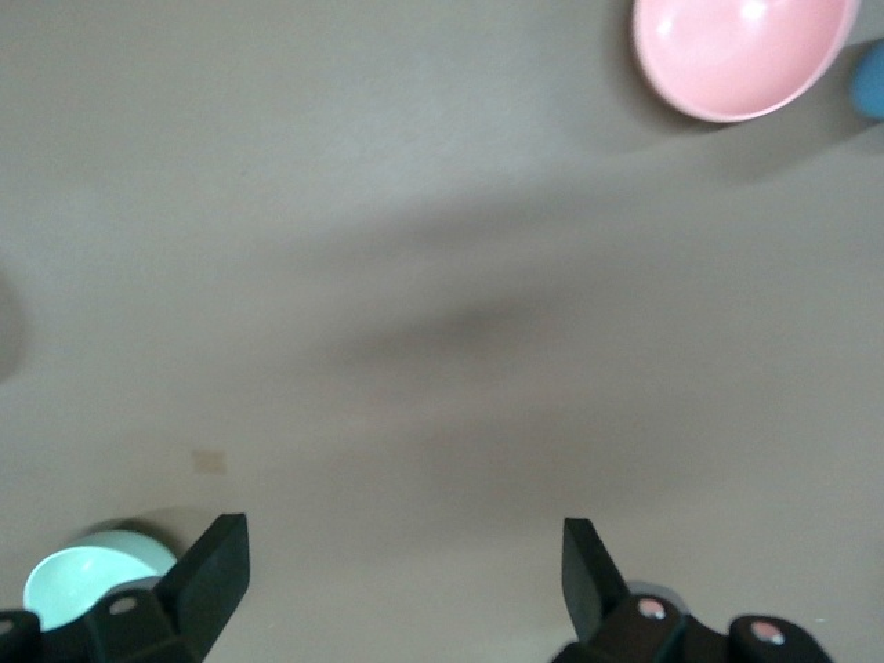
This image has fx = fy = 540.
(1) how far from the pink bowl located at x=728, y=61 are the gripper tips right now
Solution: About 0.398 m.
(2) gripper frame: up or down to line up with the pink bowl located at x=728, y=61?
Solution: Up.
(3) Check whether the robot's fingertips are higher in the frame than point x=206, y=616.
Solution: Yes.
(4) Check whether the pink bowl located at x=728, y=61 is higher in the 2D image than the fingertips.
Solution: Yes.
